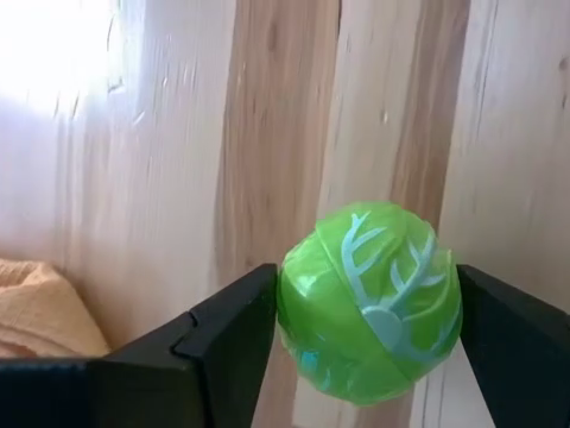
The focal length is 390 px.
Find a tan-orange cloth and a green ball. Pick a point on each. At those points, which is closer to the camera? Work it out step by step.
Tan-orange cloth: pixel (21, 315), depth ≈ 15.6 cm
Green ball: pixel (371, 295), depth ≈ 8.9 cm
Depths: 8.9 < 15.6
Answer: green ball
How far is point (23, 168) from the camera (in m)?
0.185
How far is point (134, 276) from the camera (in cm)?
17.0
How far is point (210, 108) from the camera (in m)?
0.158
